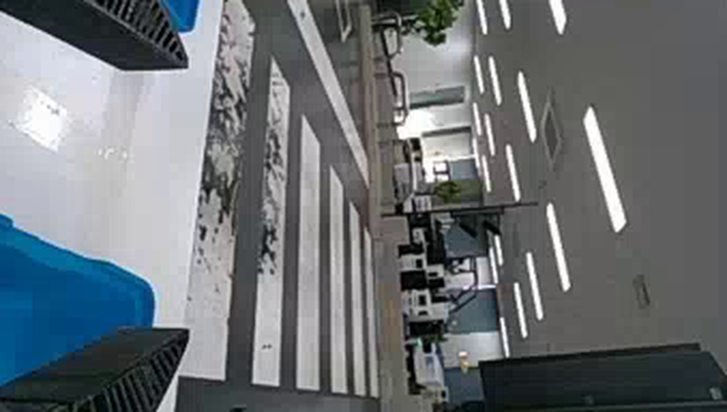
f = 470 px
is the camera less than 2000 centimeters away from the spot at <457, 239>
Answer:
yep
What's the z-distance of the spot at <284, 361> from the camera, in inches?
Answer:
117.9 inches
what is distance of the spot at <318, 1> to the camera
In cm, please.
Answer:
520.7 centimeters
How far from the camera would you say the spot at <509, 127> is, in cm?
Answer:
797.1 centimeters
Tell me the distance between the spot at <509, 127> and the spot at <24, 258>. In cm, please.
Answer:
824.1 centimeters
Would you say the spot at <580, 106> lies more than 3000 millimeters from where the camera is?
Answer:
yep
